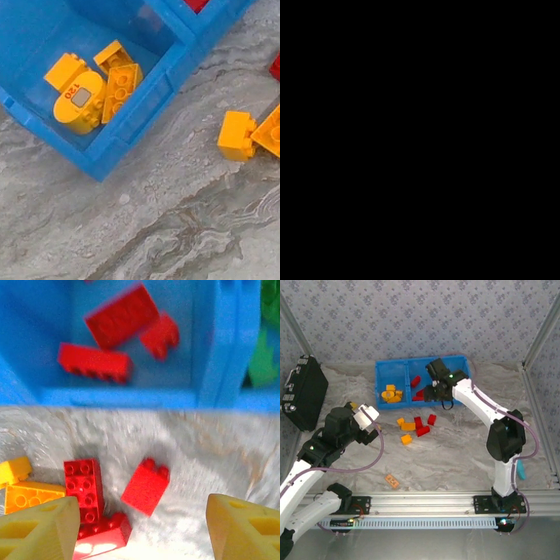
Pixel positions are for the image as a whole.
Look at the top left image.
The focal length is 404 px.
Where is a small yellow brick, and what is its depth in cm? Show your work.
Location: (237, 134)
Endpoints: (235, 160), (237, 112)
Span in the image = sqrt((237 - 235)^2 + (160 - 112)^2) = 48 px
True span: about 4.0 cm
Distance = focal length * true span / span in the image = 404 * 4.0 / 48 = 33.7 cm
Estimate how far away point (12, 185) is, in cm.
45.8
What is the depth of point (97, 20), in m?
0.482
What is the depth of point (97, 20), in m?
0.478
